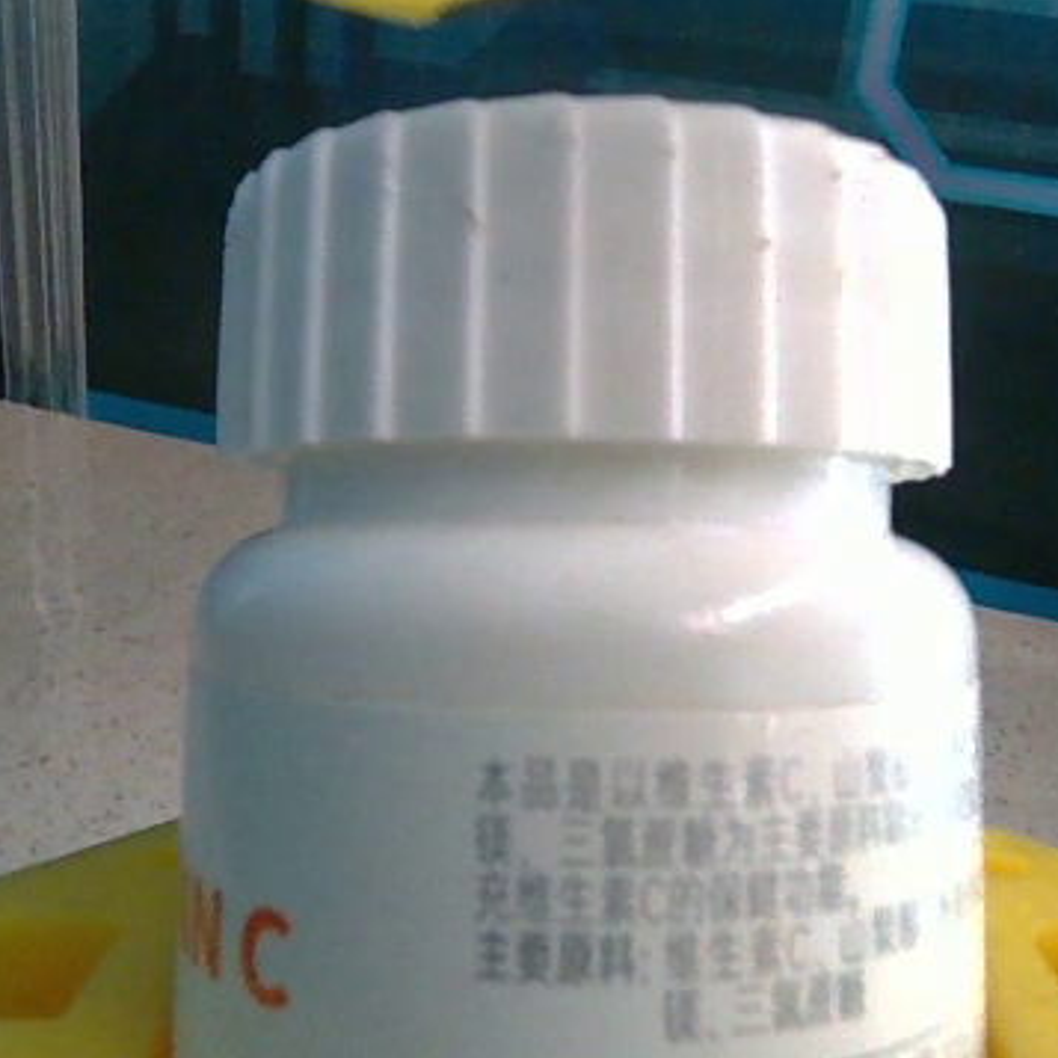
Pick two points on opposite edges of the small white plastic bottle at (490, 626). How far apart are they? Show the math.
True size ≈ 3.7 cm
Opposite edges: (200, 626), (970, 626)
Size in the image = 970 - 200 = 770 px
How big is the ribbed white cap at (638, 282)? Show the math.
True size ≈ 3.7 cm
Opposite edges: (226, 269), (946, 292)
Size in the image = √((946 - 226)² + (292 - 269)²) = 720 px
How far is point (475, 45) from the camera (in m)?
0.65
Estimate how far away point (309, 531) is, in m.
0.05
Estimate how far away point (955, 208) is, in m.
0.61
